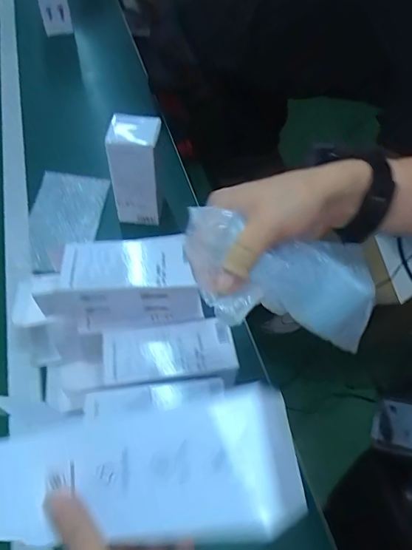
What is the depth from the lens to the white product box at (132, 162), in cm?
67.3
